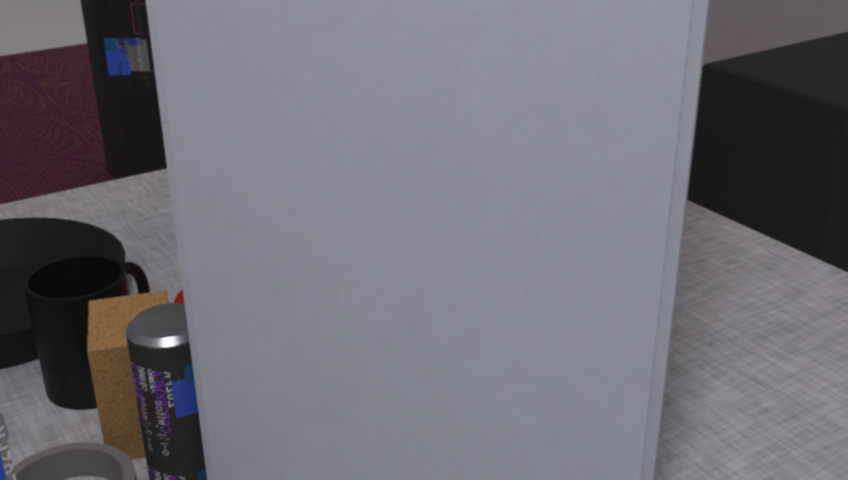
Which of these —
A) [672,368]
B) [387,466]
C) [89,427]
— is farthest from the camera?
[672,368]

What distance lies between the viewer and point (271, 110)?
0.520 m

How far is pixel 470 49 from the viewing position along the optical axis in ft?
1.565

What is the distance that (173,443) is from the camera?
2.171 feet

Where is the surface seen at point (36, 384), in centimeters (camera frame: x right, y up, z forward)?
(-31.7, -11.8, 82.4)

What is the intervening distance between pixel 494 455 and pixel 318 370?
113 mm

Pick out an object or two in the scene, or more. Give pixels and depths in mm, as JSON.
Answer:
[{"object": "mug", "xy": [71, 319], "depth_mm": 756}]

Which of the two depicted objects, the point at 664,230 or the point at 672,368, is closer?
the point at 664,230

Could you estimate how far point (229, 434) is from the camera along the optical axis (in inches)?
24.64

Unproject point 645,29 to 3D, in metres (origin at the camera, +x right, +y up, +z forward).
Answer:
(0.099, 0.094, 0.451)

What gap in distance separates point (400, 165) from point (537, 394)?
148 mm

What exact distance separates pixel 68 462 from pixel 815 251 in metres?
1.115

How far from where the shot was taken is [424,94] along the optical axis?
0.493 m

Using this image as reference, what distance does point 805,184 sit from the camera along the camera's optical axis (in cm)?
144.2

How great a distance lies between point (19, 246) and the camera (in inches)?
39.60

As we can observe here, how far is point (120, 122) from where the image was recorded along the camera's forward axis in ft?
10.661

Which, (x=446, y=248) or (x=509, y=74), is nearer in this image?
(x=509, y=74)

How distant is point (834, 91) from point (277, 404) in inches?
43.10
